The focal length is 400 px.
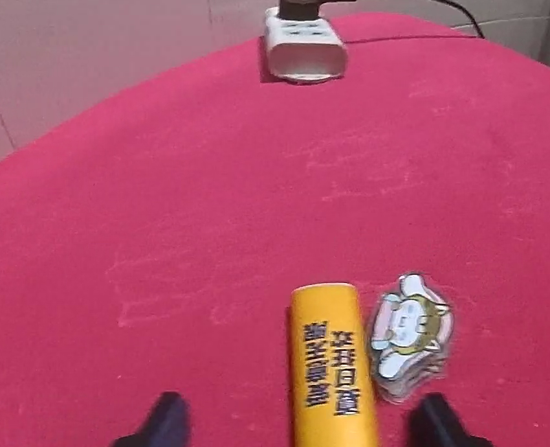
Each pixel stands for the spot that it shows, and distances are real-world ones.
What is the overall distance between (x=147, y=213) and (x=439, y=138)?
163 mm

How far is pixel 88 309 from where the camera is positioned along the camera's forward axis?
14.6 centimetres

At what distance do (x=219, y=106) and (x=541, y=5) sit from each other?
1.138 m

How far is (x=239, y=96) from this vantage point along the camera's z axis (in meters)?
0.263

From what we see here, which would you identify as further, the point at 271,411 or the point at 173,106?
the point at 173,106

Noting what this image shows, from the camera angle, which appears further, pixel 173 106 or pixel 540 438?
pixel 173 106

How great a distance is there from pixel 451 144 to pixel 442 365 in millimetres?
144

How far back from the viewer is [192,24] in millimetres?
312

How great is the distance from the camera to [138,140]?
23.4 cm

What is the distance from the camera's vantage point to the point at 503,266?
14.7cm

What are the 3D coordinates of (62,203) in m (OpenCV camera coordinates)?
(-0.116, -0.016, 0.197)

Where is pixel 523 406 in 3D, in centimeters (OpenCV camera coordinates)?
(8.4, 5.7, 10.4)

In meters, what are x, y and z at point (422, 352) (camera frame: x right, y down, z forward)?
(0.043, 0.037, 0.107)

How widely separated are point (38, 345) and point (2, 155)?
188mm

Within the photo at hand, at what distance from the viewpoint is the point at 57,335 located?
0.451 feet

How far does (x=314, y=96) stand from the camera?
0.256 metres

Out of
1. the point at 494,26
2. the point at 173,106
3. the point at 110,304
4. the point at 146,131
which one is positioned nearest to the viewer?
the point at 110,304

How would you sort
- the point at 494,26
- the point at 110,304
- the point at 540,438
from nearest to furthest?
the point at 540,438, the point at 110,304, the point at 494,26

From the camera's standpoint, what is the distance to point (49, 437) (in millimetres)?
107

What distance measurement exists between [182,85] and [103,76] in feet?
0.214

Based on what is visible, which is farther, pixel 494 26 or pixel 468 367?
pixel 494 26

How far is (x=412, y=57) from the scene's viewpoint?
1.016 feet

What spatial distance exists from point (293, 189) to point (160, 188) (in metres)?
0.066
